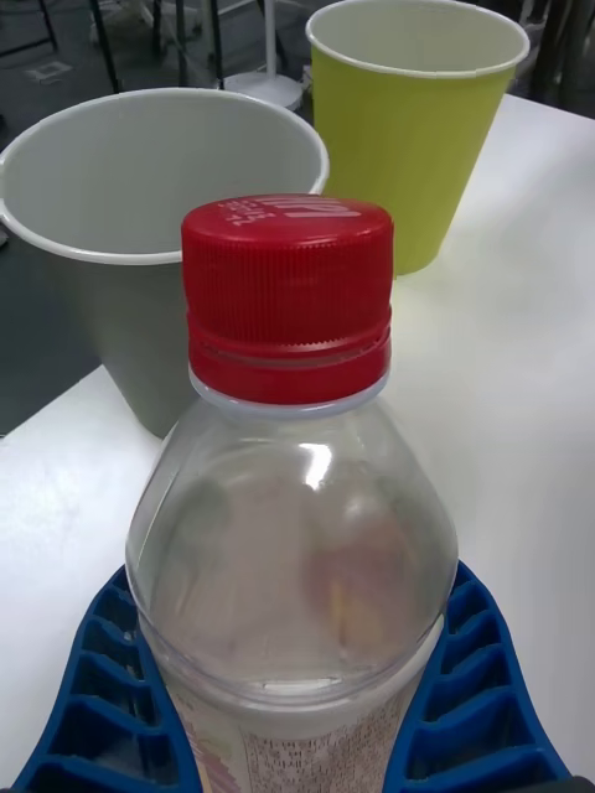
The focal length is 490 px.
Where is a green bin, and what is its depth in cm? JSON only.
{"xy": [409, 123], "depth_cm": 43.1}
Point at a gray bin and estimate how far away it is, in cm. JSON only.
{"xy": [149, 236], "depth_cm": 43.6}
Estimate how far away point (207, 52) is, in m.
2.704
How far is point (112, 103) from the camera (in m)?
0.356
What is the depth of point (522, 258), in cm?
61.9
